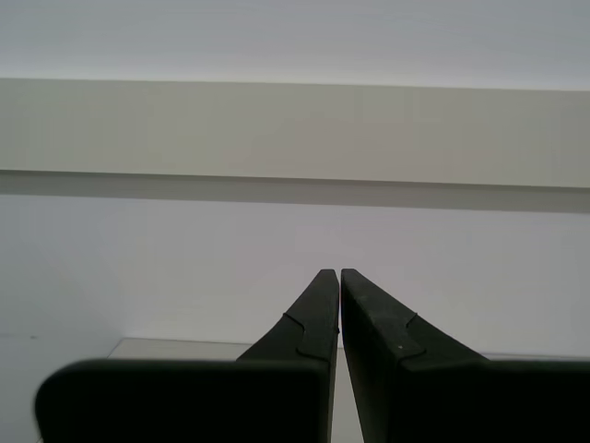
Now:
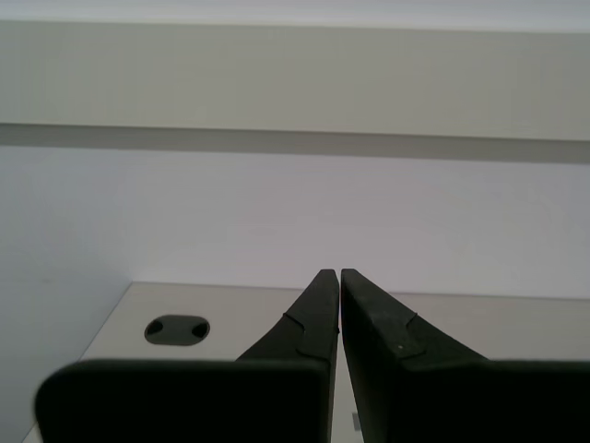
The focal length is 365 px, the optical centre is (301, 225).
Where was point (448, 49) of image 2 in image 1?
[435, 104]
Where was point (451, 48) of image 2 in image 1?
[437, 103]
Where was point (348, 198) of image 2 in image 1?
[346, 246]
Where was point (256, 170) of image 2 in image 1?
[257, 217]
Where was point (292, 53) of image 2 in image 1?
[294, 106]
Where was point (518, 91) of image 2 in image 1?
[502, 142]
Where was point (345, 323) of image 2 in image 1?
on the gripper
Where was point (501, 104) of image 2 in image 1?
[487, 154]
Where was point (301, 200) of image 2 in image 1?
[301, 248]
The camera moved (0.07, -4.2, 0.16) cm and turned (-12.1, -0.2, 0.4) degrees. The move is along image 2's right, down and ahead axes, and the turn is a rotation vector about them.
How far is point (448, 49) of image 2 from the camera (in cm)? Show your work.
Same point in image 1: (435, 104)
Lens distortion: small
Without the rotation = (435, 104) rotated by (12.1, 0.2, -0.4) degrees = (449, 9)
Disparity in y = 9 - 49 = -40 px
Pixels from centre = 9 - 225 = -216 px
Depth = (focal length · move down - pixels from centre · move ahead) / disparity = (365 · (-4.2) - (-216) · 0.16) / (-40) = (-1533 - (-34.56)) / (-40) = -1498.44 / (-40) = 37.5 cm
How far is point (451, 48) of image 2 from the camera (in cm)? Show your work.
Same point in image 1: (437, 103)
Lens distortion: small
Without the rotation = (437, 103) rotated by (12.1, 0.2, -0.4) degrees = (451, 8)
Disparity in y = 8 - 48 = -40 px
Pixels from centre = 8 - 225 = -217 px
Depth = (focal length · move down - pixels from centre · move ahead) / disparity = (365 · (-4.2) - (-217) · 0.16) / (-40) = (-1533 - (-34.72)) / (-40) = -1498.28 / (-40) = 37.5 cm
